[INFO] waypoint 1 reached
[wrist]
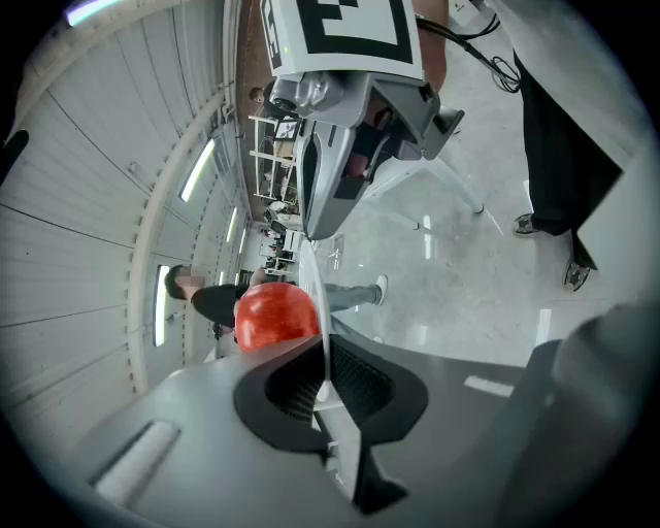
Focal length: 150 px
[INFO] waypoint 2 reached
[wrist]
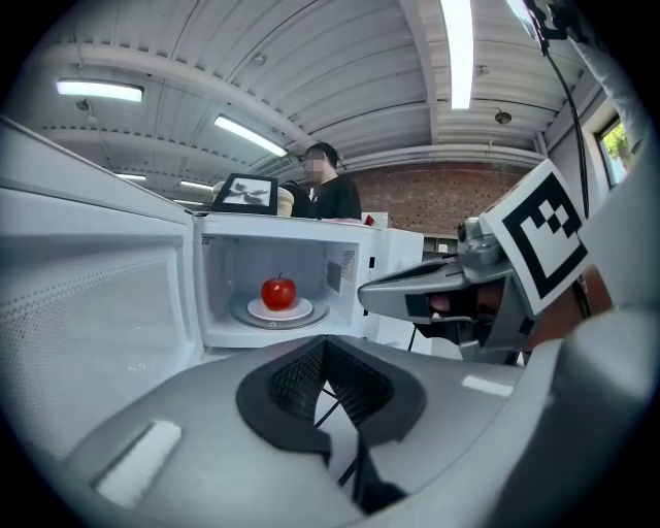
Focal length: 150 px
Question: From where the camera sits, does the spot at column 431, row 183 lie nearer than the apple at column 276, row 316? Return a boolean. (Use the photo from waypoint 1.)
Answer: false

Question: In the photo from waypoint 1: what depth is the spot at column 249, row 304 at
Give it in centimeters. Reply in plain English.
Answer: The depth is 12.0 centimetres.

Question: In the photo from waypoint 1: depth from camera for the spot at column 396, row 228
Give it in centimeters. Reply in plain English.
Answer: 119.9 centimetres, roughly.

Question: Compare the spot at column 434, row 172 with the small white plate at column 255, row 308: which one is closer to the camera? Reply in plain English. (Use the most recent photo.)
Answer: The small white plate at column 255, row 308 is closer to the camera.

